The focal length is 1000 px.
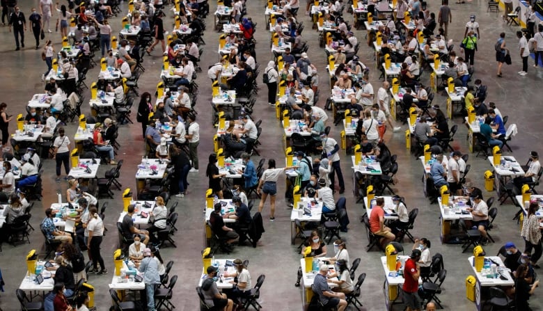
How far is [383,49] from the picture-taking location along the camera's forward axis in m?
33.8

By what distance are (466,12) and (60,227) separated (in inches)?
939

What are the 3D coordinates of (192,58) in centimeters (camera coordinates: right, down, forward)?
(-266, -329, 3388)

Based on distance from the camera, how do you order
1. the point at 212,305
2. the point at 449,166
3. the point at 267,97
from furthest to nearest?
the point at 267,97, the point at 449,166, the point at 212,305

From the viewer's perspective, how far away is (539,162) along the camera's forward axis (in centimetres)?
2716

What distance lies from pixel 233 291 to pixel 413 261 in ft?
12.3

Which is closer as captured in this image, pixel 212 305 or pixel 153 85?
pixel 212 305

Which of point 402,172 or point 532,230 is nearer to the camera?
point 532,230

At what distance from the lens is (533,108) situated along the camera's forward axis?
3144 cm

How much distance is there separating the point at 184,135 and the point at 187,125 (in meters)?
0.94

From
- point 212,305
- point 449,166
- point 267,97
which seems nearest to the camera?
point 212,305

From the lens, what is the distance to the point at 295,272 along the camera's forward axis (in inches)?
888

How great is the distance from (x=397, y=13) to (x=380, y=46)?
4.64 meters

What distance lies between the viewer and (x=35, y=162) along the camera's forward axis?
85.6 feet

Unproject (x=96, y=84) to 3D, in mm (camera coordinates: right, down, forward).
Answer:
(-5445, -2208, 31250)

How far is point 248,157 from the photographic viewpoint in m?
25.7

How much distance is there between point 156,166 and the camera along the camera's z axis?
2589 cm

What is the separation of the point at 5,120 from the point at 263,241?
9227 mm

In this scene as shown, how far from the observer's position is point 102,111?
100 feet

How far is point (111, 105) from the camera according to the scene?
1179 inches

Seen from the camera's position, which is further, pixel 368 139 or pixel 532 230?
pixel 368 139

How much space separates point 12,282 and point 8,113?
34.1ft

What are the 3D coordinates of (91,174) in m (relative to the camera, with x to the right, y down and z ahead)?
(-4.59, 0.48, 25.62)
